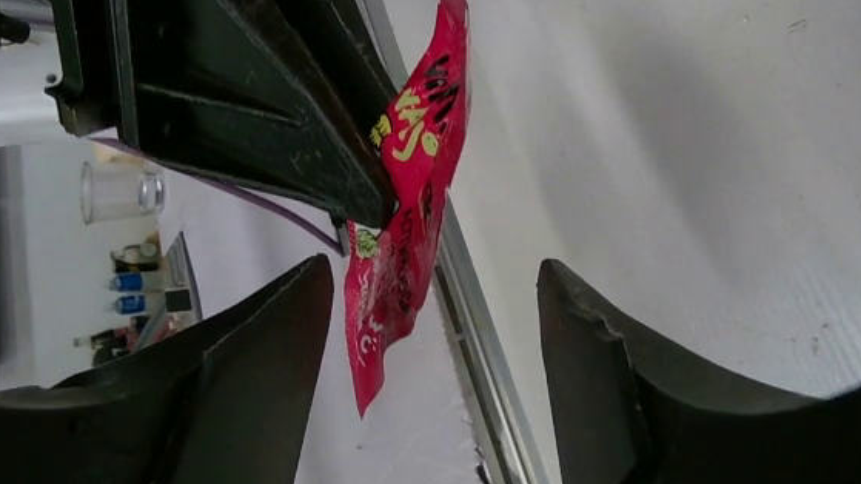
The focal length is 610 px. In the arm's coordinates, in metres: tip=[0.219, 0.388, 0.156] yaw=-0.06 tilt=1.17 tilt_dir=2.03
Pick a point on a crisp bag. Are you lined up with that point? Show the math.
Crisp bag: at (418, 136)
Where the gripper would land if it went straight down: (708, 256)
Error right in the picture ≈ -0.010 m
Error up in the picture ≈ 0.034 m
Picture right, in the arm's axes = (cos(yaw), sin(yaw)) = (cos(-0.06), sin(-0.06)) = (0.998, -0.060)
Picture up, in the arm's axes = (-sin(yaw), cos(yaw)) = (0.060, 0.998)
Move = error right · picture right + error up · picture up = -0.010 · (0.998, -0.060) + 0.034 · (0.060, 0.998) = (-0.008, 0.035) m
Goal = tip + move = (0.219, 0.388) + (-0.008, 0.035) = (0.211, 0.423) m
Length of the move = √((-0.008)² + 0.035²) = 0.036 m
Lined up (within 0.02 m)? 0.036 ≥ 0.02, so no
